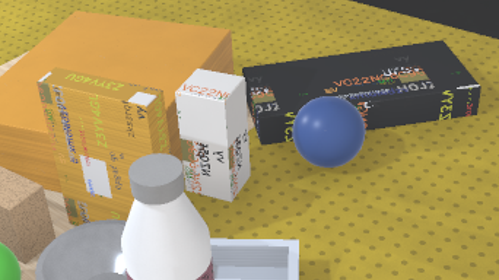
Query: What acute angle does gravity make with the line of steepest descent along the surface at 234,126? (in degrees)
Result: Roughly 0°.
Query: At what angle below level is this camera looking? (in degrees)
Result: Roughly 35°.
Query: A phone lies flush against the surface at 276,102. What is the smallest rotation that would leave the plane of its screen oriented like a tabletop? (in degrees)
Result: Roughly 0°.
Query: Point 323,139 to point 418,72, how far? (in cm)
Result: Roughly 15.3 cm.
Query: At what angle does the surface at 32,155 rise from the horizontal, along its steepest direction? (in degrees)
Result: Roughly 90°.
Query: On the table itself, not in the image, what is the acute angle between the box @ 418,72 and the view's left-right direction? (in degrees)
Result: Roughly 10°.
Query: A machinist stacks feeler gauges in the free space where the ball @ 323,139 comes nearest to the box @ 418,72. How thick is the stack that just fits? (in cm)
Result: Roughly 0.5 cm.
